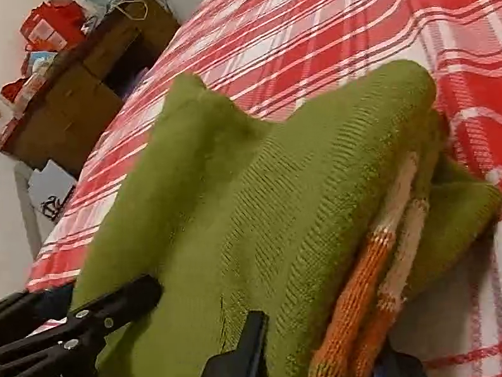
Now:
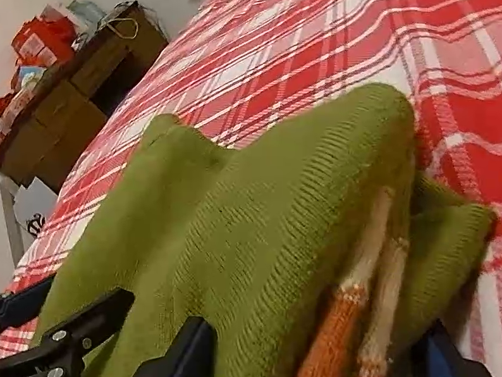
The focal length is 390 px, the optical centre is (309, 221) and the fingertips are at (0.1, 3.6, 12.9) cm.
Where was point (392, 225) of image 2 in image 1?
[416, 188]
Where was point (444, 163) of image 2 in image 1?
[459, 132]
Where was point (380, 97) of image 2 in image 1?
[406, 71]
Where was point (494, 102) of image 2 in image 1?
out of view
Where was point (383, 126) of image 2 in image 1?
[410, 97]
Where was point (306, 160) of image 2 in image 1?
[341, 126]
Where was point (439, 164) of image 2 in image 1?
[455, 133]
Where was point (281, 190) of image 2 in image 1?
[317, 155]
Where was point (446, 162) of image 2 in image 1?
[461, 130]
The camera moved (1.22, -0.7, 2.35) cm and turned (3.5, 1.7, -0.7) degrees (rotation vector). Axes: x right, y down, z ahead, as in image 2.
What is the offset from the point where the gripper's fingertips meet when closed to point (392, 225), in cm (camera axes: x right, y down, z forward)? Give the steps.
In image 1: (416, 188)
Lens distortion: too large to triangulate
Estimated depth ≈ 11.0 cm
Right of the camera = (x - centre x) · depth / focal length = (392 - 309) · 11.0 / 390 = 2.3 cm
Down from the camera = (y - centre y) · depth / focal length = (225 - 221) · 11.0 / 390 = 0.1 cm
From the fingertips = (right, down, depth) - fingertips = (2.3, 0.1, 11.0) - (0.1, 3.6, 12.9) = (2.2, -3.5, -1.9) cm
If I closed now, would that point be between the fingertips? no
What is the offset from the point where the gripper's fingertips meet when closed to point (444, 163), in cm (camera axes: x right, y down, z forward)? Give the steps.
In image 1: (459, 132)
Lens distortion: too large to triangulate
Estimated depth ≈ 14.7 cm
Right of the camera ≈ 5.3 cm
Down from the camera ≈ -2.3 cm
From the fingertips = (right, down, depth) - fingertips = (5.3, -2.3, 14.7) - (0.1, 3.6, 12.9) = (5.2, -5.9, 1.8) cm
If I closed now, would that point be between the fingertips? no
